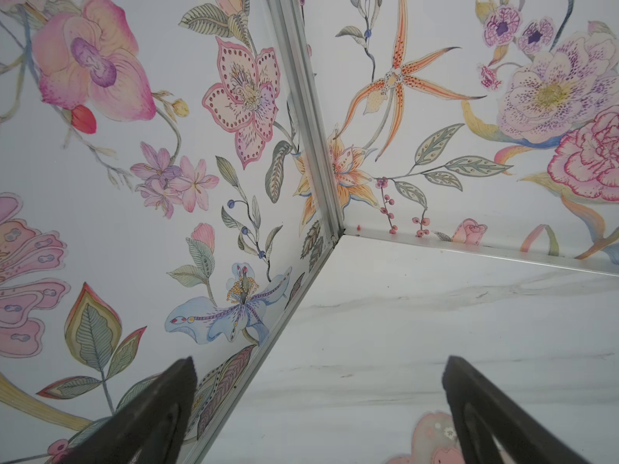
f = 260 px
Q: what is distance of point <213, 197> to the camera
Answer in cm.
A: 35.8 cm
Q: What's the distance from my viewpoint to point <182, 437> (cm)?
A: 9.1 cm
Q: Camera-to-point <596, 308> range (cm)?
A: 32.3 cm
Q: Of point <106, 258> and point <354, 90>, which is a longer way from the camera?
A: Point <354, 90>
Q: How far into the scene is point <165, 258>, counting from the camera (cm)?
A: 31.8 cm
